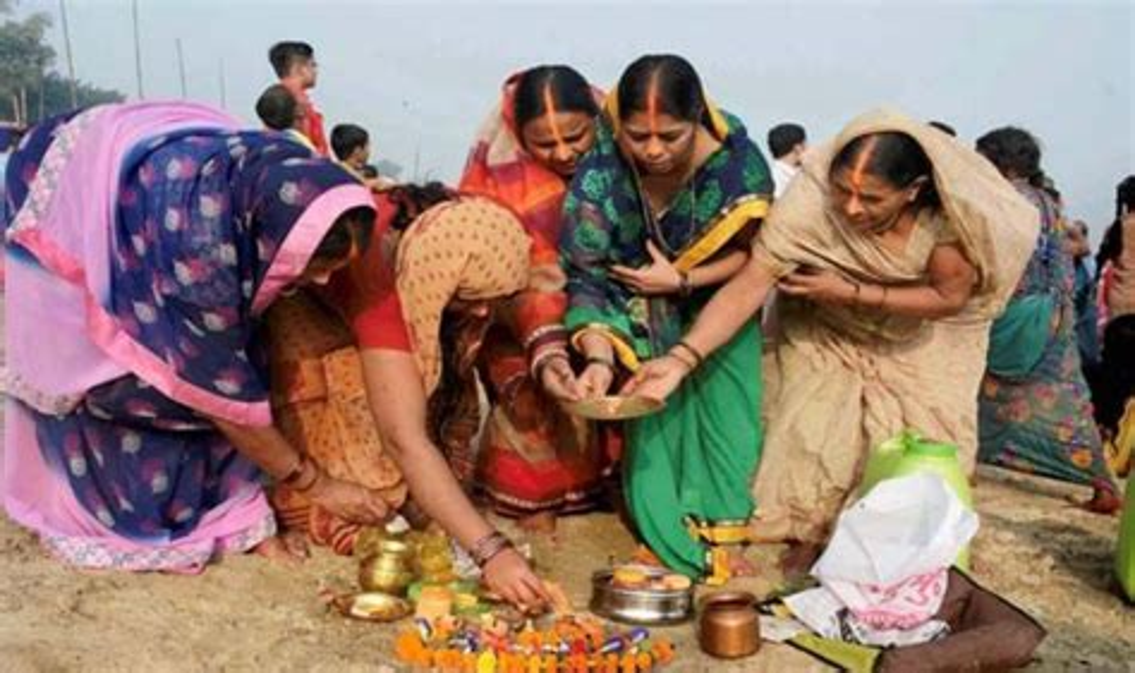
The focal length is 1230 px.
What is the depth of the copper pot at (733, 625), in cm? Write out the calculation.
Endpoints: (729, 591), (729, 659)
Physical size ≈ 17.3 cm
Size in the image = 659 - 591 = 68 px
Distance = focal length × physical size / size in the image = 1230 × 17.3 / 68 = 312.9 cm
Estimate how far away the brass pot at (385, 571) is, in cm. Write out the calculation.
Endpoints: (357, 571), (412, 571)
Physical size ≈ 15.2 cm
Size in the image = 412 - 357 = 55 px
Distance = focal length × physical size / size in the image = 1230 × 15.2 / 55 = 339.9 cm
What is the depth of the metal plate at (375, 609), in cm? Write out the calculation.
Endpoints: (340, 605), (409, 608)
Physical size ≈ 18.6 cm
Size in the image = √((409 - 340)² + (608 - 605)²) = 69 px
Distance = focal length × physical size / size in the image = 1230 × 18.6 / 69 = 331.6 cm
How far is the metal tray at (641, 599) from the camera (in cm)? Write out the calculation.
Endpoints: (590, 598), (694, 598)
Physical size ≈ 28.2 cm
Size in the image = 694 - 590 = 104 px
Distance = focal length × physical size / size in the image = 1230 × 28.2 / 104 = 333.5 cm
